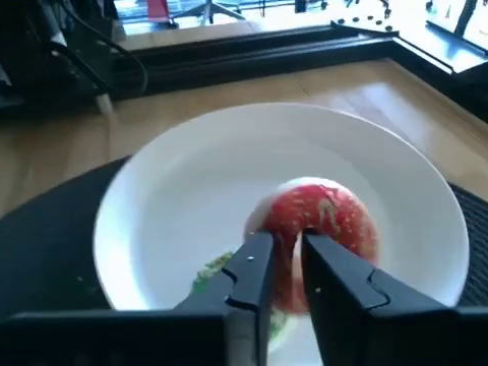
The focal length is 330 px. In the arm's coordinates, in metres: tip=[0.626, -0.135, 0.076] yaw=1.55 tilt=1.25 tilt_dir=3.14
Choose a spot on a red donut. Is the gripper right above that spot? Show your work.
Red donut: pixel (318, 226)
Where the gripper would land: (289, 240)
Error right in the picture ≈ 0.008 m
Error up in the picture ≈ -0.001 m
Picture right, in the arm's axes = (cos(yaw), sin(yaw)) = (cos(1.55), sin(1.55)) = (0.021, 1.000)
Picture up, in the arm's axes = (-sin(yaw), cos(yaw)) = (-1.000, 0.021)
Move = error right × picture right + error up × picture up = 0.008 × (0.021, 1.000) + (-0.001) × (-1.000, 0.021) = (0.001, 0.008) m
Target = tip + move = (0.626, -0.135) + (0.001, 0.008) = (0.627, -0.127) m
Distance to move = √(0.001² + 0.008²) = 0.008 m
Lined up (within 0.02 m)? 0.008 < 0.02, so yes
